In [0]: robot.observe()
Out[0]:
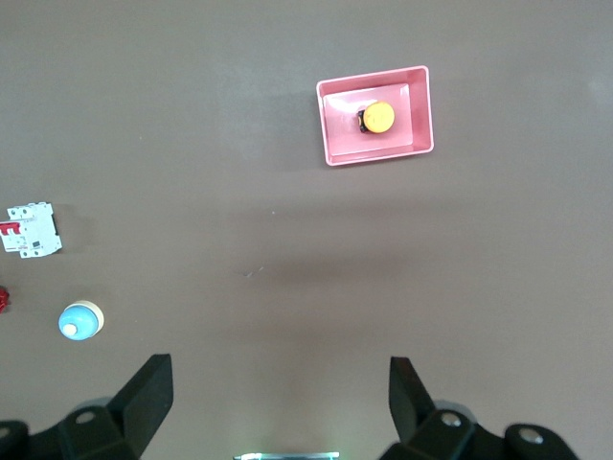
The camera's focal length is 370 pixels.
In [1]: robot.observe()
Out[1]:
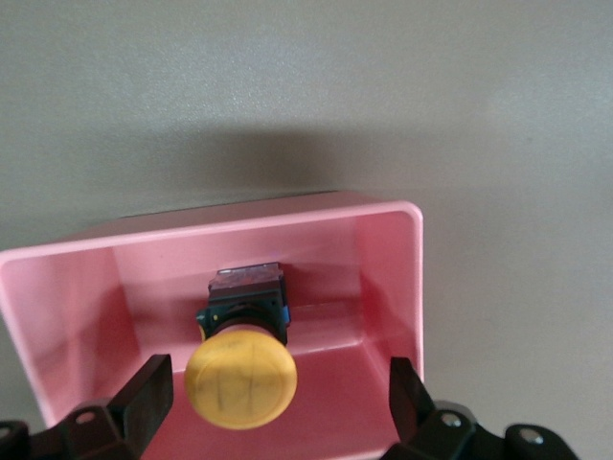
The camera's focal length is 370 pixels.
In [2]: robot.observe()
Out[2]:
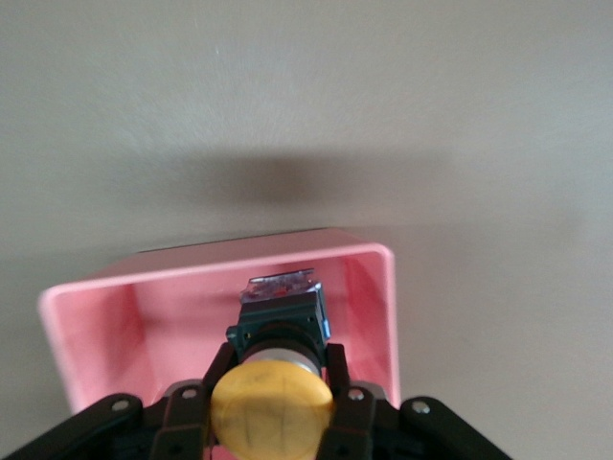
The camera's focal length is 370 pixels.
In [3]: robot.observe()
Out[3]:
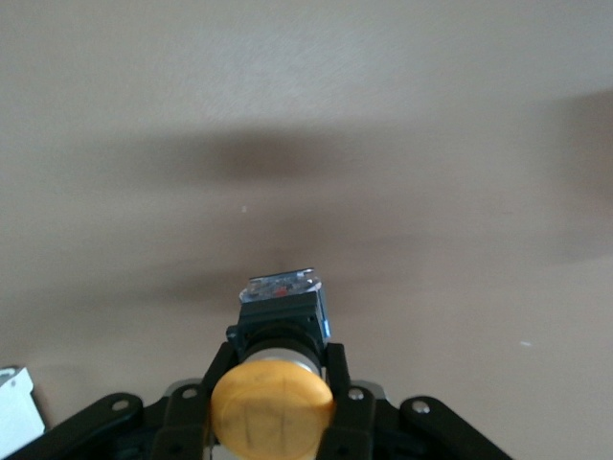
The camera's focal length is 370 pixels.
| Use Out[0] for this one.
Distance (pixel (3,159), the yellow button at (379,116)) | 572 millimetres |
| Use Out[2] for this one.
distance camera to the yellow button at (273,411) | 107 millimetres |
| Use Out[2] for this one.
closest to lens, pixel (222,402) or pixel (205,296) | Pixel (222,402) |
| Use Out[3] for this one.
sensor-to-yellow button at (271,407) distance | 108 millimetres |
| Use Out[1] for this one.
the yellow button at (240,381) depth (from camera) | 124 millimetres |
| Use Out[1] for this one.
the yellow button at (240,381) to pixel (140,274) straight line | 97 millimetres |
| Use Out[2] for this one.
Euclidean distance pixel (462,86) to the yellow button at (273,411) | 213 millimetres |
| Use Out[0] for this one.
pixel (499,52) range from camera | 530 millimetres |
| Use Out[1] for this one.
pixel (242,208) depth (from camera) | 162 millimetres |
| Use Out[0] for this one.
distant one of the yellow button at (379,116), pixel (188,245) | Pixel (188,245) |
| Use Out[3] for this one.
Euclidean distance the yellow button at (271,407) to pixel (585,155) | 249 millimetres |
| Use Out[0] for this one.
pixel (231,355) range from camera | 639 millimetres |
